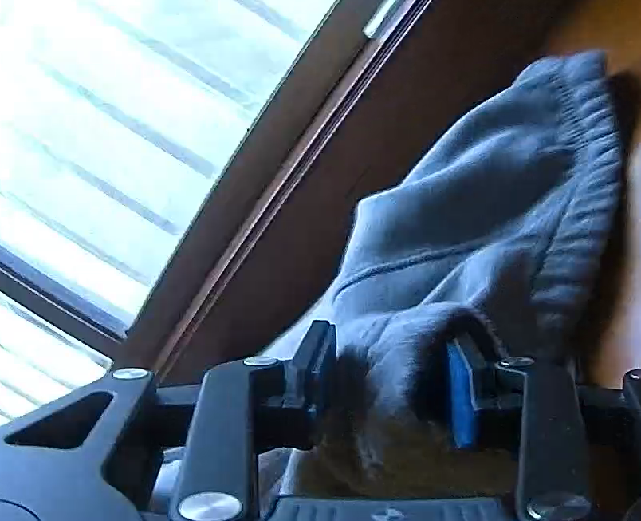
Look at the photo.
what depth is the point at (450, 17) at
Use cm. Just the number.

41.2

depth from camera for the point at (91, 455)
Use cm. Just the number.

6.8

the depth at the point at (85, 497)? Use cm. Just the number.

6.1

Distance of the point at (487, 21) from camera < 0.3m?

No.

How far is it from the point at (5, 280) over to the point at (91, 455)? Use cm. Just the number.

77.7

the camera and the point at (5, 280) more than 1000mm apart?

No.

